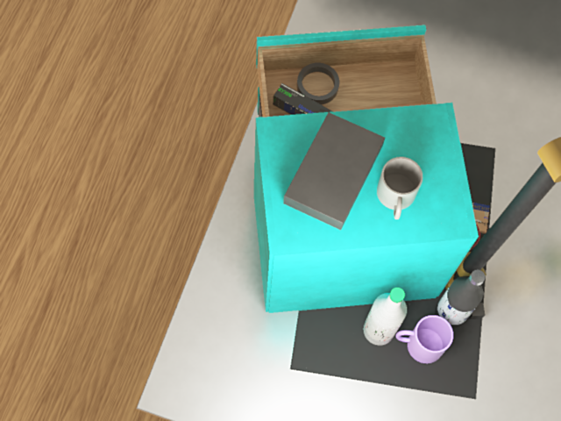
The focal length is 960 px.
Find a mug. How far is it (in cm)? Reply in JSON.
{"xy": [429, 338], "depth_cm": 232.9}
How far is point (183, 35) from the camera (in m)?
3.474
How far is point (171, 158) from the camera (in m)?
3.295
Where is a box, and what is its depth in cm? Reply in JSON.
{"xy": [334, 171], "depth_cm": 196.6}
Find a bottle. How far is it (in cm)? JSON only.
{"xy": [461, 299], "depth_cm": 215.7}
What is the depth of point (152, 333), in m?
3.068
